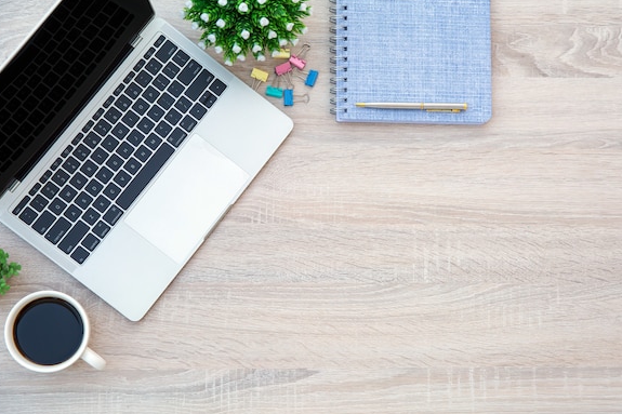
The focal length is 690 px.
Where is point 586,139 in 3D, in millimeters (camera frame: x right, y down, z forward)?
(390, -95, 974)

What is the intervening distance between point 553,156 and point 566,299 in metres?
0.20

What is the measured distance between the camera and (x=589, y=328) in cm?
96

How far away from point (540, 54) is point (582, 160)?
16cm

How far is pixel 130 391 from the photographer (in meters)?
0.91

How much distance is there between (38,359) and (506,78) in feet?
2.39

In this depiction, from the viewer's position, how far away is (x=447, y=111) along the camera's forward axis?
0.95 m

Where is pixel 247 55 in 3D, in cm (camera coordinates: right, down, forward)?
(-9, -21, 94)

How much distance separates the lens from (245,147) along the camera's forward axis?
930 mm

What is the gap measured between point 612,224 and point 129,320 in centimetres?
68

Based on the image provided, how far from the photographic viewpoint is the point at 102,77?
35.6 inches

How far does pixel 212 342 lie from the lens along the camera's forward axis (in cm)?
93

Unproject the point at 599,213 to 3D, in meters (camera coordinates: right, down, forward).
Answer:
(0.41, 0.01, 0.97)

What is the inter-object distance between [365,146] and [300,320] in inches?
10.0

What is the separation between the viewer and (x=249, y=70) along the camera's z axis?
3.11ft

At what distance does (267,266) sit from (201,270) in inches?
3.5

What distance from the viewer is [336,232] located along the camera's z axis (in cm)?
95

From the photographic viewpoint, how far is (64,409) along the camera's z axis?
91 cm
